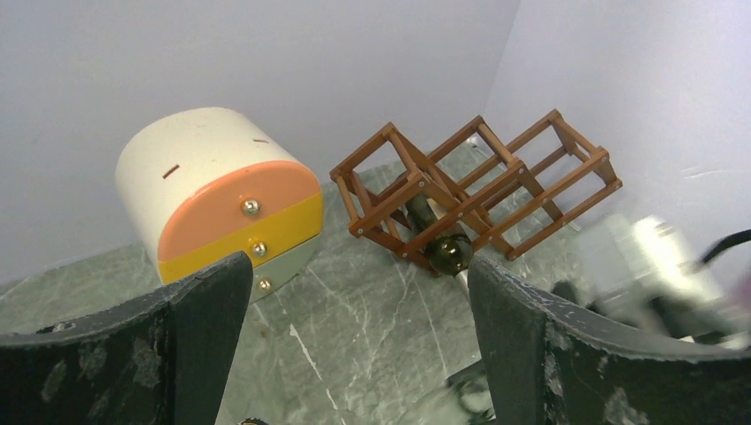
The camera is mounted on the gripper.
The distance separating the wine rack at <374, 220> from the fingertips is 36.2 cm.
